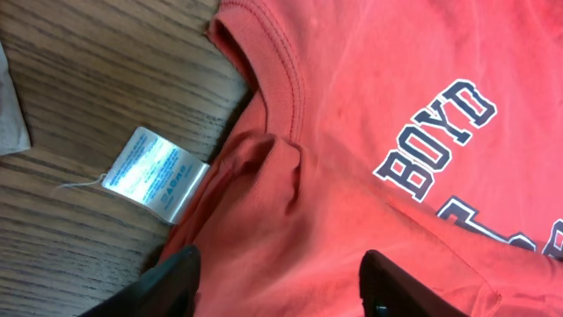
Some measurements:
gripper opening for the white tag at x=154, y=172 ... 3.7 cm
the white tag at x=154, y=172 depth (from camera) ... 13.5 cm
